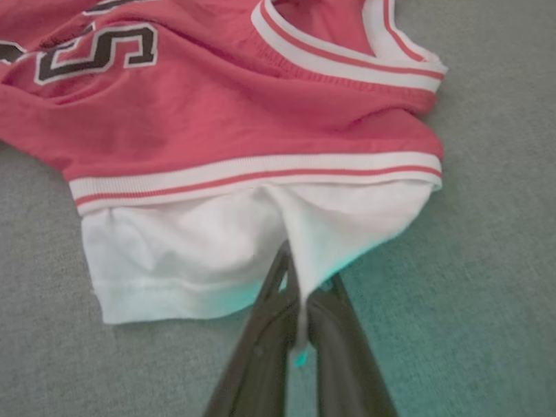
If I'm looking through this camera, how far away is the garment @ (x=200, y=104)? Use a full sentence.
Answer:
In this image, the depth of the garment @ (x=200, y=104) is roughly 18.1 cm.
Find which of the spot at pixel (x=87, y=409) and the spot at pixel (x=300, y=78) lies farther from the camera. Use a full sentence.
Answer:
Of the spot at pixel (x=87, y=409) and the spot at pixel (x=300, y=78), the more remote from the camera is the spot at pixel (x=300, y=78).
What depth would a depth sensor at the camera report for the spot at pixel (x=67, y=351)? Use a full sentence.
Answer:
From where the picture was taken, the spot at pixel (x=67, y=351) is about 13.6 cm away.
